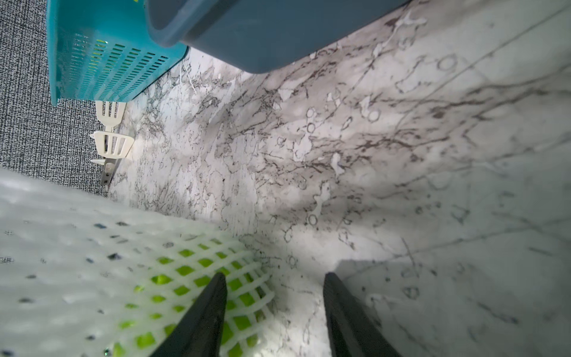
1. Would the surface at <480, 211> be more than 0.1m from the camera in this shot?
no
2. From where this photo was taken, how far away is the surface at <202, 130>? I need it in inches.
It's roughly 8.0in from the lens.
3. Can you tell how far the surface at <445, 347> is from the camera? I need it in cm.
It's roughly 7.1cm from the lens.
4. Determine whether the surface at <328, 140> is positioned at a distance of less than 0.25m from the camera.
yes
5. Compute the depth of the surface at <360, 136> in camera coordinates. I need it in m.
That's 0.097m.
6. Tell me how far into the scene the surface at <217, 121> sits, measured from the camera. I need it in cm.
It's about 18.6cm away.
